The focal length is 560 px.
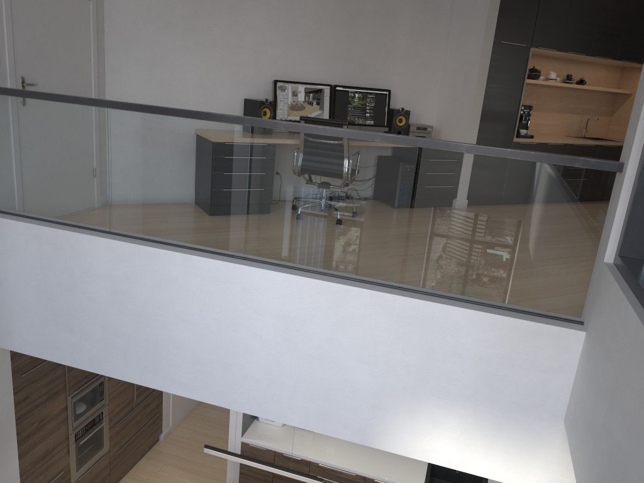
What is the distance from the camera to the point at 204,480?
6.62 m

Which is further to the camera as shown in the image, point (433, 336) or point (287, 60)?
point (287, 60)

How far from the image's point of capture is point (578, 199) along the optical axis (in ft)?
9.59

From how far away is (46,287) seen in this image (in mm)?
4004

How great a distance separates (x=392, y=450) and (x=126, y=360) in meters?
1.94

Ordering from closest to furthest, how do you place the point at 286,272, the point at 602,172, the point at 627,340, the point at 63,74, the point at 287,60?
the point at 627,340 < the point at 602,172 < the point at 286,272 < the point at 63,74 < the point at 287,60

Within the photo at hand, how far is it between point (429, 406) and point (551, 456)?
0.73m

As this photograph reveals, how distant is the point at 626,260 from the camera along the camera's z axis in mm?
2701

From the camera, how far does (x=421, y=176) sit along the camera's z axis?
3.13m

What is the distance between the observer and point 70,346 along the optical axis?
4.08 m

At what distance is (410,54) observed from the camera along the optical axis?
6.45 m

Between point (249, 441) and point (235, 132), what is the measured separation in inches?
155

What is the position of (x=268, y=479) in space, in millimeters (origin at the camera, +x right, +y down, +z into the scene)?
(-585, 2620, 6138)

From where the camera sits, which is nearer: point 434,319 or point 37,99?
point 434,319

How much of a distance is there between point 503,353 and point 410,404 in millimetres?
654

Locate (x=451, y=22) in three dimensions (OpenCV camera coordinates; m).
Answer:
(1.52, -2.57, 6.55)

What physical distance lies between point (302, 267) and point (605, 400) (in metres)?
1.81

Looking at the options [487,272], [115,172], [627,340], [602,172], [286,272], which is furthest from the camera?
[115,172]

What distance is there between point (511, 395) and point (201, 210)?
219cm

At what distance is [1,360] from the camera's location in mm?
4417

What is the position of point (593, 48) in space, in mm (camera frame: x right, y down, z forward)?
(3390, -2416, 6968)

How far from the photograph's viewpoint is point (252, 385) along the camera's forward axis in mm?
3698

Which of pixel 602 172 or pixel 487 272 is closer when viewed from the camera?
pixel 602 172
